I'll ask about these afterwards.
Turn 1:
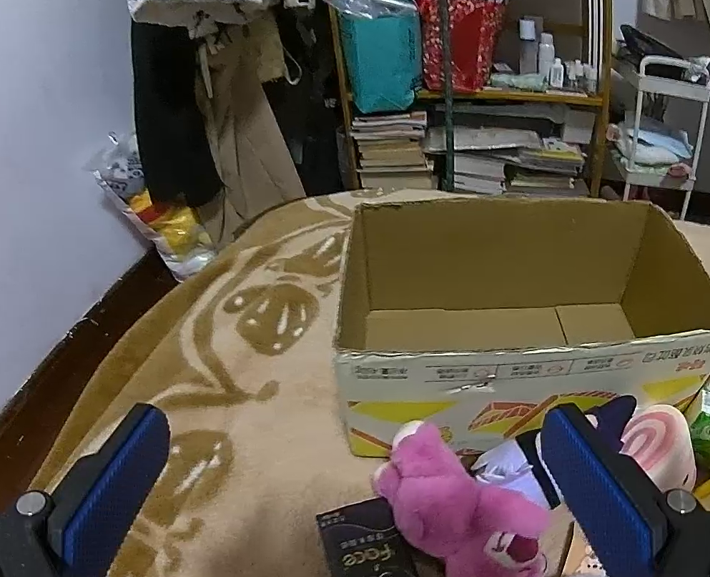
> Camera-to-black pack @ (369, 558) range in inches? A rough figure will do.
8 inches.
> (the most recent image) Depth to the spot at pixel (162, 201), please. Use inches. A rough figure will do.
About 40 inches from the camera.
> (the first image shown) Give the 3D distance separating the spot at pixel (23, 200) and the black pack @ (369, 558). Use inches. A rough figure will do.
Roughly 42 inches.
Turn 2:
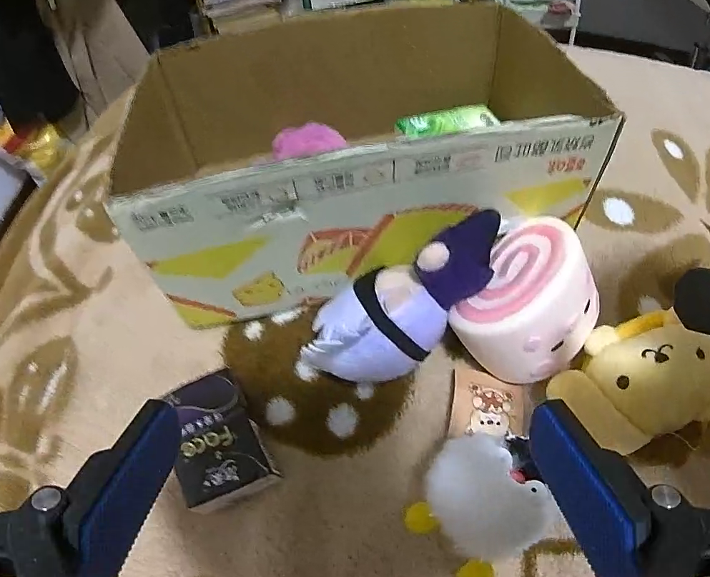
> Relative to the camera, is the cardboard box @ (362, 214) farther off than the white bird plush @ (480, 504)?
Yes
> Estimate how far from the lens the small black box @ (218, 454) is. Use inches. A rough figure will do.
I'd estimate 8 inches.
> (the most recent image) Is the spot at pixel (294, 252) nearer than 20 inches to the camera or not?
Yes
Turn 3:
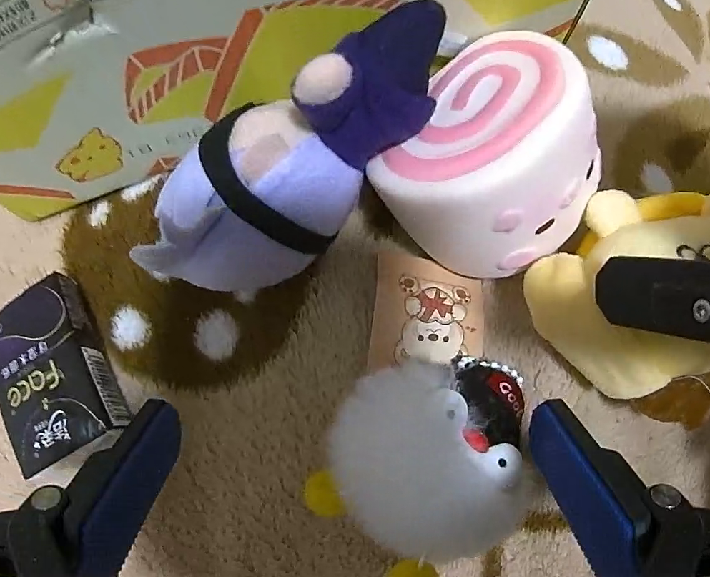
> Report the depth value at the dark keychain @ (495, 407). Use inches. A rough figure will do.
Roughly 5 inches.
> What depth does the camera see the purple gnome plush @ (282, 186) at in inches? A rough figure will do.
Approximately 4 inches.
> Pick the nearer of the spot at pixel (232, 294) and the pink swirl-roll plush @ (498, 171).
The nearer one is the pink swirl-roll plush @ (498, 171).
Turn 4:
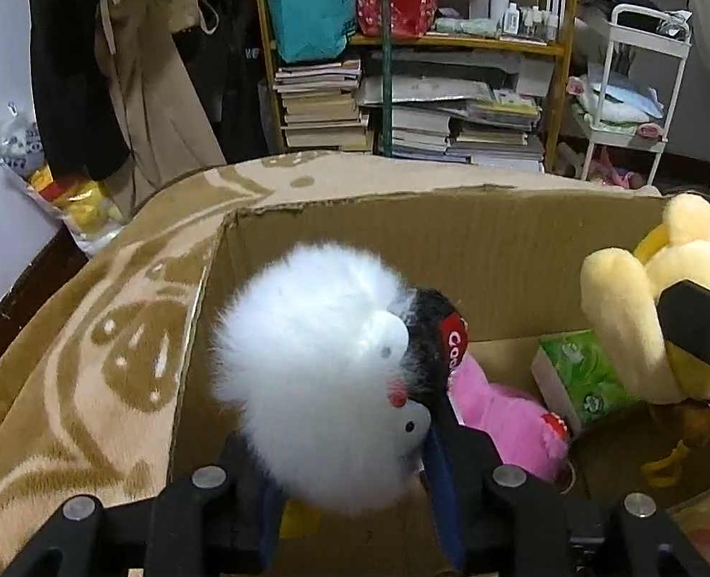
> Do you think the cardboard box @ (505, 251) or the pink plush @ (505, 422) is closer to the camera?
The pink plush is in front.
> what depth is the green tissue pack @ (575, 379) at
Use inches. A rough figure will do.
8 inches or so.
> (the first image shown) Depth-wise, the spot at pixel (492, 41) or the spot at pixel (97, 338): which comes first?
The spot at pixel (492, 41).
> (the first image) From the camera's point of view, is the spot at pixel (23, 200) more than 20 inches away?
Yes
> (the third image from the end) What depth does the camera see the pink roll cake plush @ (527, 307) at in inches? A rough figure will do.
7 inches, roughly.
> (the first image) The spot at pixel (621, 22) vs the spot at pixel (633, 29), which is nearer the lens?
Looks like the spot at pixel (633, 29).
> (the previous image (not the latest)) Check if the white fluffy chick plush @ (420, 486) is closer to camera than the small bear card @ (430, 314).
Yes
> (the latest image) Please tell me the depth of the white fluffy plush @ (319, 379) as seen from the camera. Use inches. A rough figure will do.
I'd say 3 inches.
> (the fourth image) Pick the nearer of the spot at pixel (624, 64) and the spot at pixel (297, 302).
Should be the spot at pixel (297, 302).
